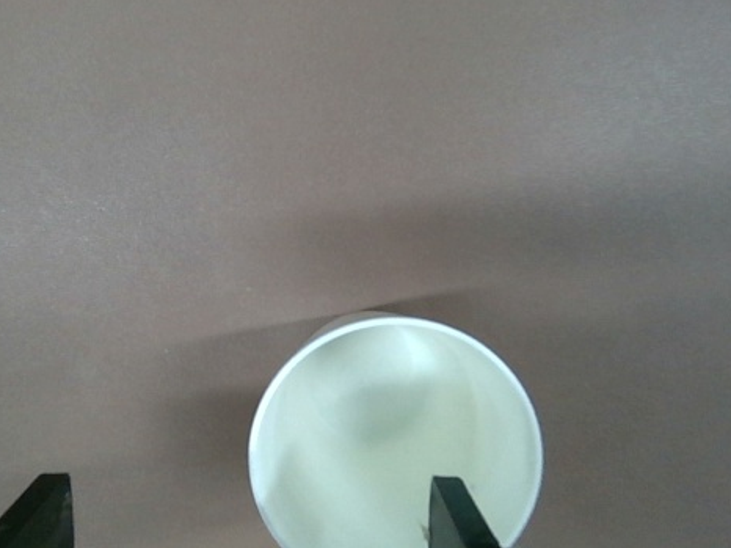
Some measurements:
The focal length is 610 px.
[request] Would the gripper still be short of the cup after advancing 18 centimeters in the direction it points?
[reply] No
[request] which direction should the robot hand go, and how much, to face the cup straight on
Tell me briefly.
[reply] Roughly 5.0 centimeters to the right and 0.7 centimeters up.
